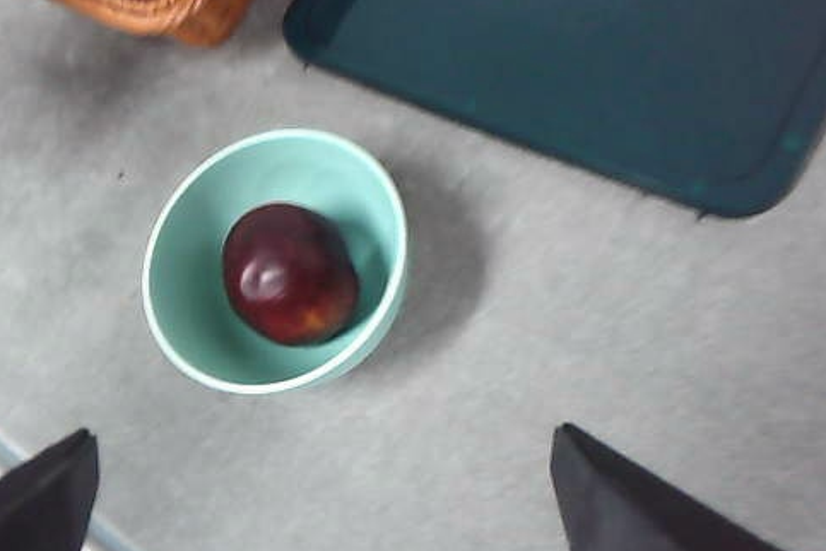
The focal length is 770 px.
**Question:** With an aperture of 3.2 cm, is the gripper too narrow for the plum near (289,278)? Yes or no?
**Answer:** yes

**Question:** Keeping the camera still, which direction would the plum have to move to be centred left-to-right in the image? Answer left or right.
**Answer:** right

**Question:** Which way in the image, up or down, should the robot move the plum to put it at the teal bowl near (317,170)?
**Answer:** up

